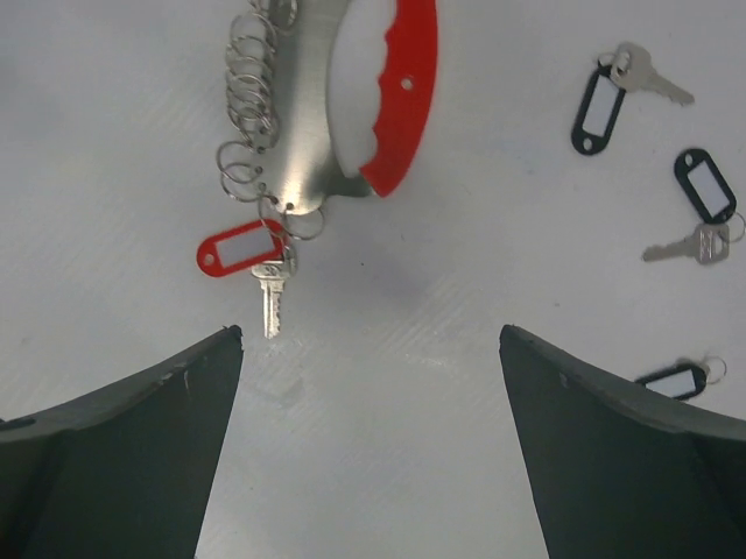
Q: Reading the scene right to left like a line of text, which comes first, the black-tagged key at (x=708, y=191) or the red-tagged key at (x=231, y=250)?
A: The black-tagged key
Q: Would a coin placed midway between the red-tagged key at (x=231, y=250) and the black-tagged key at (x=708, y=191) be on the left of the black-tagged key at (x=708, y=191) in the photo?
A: Yes
